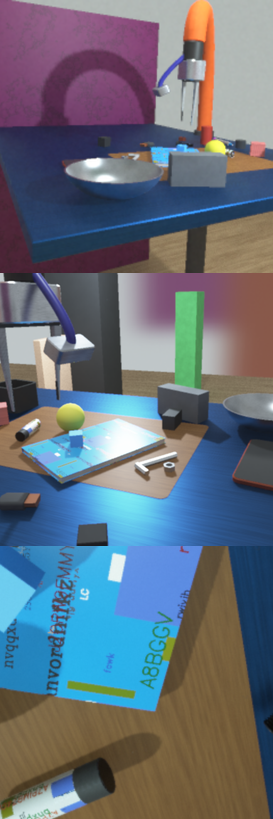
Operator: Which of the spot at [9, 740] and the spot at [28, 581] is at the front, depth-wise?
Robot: the spot at [28, 581]
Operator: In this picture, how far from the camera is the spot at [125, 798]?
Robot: 25.4 cm
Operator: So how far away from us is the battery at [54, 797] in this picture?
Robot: 22.5 cm
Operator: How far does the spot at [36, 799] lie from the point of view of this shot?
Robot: 22.8 cm
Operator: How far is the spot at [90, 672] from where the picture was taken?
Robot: 19.3 cm
